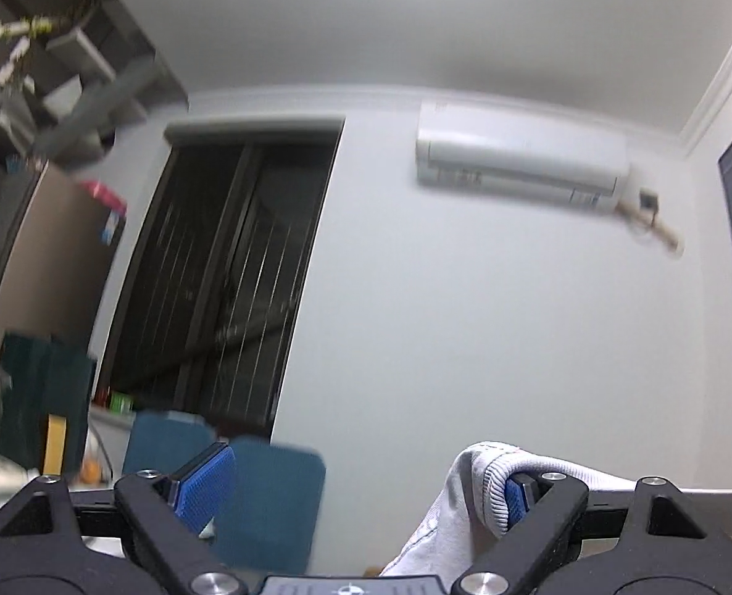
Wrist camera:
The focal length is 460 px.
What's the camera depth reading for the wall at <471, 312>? 156 cm.
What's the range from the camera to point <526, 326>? 152 cm.
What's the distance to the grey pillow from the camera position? This photo doesn't show any grey pillow.
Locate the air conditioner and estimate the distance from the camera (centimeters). <523, 164>, 154 cm
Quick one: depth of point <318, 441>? 150 cm.
